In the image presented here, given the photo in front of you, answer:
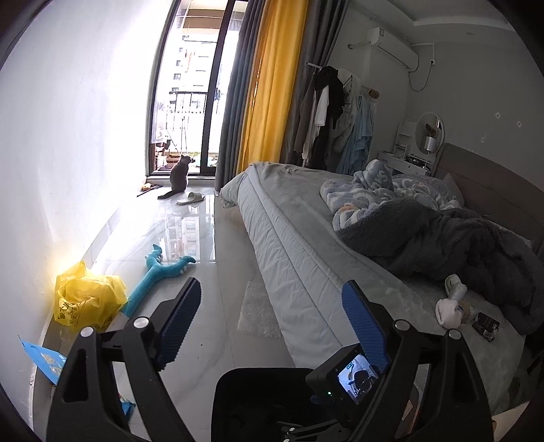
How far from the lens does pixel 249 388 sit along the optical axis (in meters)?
0.301

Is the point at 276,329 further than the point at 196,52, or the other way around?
the point at 196,52

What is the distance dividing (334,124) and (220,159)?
1122 mm

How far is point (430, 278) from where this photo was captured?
405 millimetres

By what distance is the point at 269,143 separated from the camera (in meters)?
1.863

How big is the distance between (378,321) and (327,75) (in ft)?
6.509

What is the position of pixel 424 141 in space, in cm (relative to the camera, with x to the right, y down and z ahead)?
(188.5, -102.5, 189.4)

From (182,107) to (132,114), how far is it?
862 millimetres

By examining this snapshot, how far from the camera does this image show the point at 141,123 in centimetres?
146.3

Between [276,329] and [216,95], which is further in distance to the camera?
[216,95]

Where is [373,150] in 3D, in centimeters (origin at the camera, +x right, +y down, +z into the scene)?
(128.2, -92.8, 226.3)

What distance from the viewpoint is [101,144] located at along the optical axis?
821mm

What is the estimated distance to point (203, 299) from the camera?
800 millimetres

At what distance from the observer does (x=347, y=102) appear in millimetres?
1687

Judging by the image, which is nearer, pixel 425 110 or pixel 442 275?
pixel 442 275

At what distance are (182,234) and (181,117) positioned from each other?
158.7cm

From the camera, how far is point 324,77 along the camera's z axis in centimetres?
145.3
